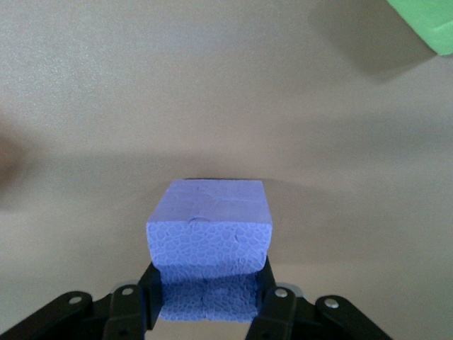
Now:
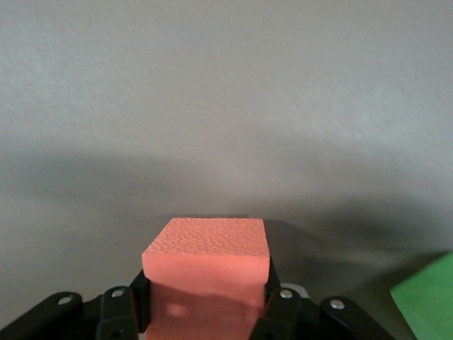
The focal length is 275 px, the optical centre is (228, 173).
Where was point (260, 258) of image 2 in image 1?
moved
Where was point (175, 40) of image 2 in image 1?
out of view
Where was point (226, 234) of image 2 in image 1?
moved
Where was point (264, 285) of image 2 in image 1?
on the gripper
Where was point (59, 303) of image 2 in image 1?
on the gripper
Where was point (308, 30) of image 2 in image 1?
out of view
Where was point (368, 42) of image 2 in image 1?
out of view
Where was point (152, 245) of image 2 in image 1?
moved
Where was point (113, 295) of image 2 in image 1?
on the gripper
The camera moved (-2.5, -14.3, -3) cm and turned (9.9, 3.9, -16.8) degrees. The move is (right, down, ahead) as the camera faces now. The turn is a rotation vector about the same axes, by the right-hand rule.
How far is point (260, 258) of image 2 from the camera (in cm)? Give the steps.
Match in image 1: it moved, so can't triangulate
Estimated depth ≈ 12.7 cm
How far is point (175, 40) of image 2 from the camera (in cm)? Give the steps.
Match in image 1: out of view, so can't triangulate
Estimated depth ≈ 18.6 cm
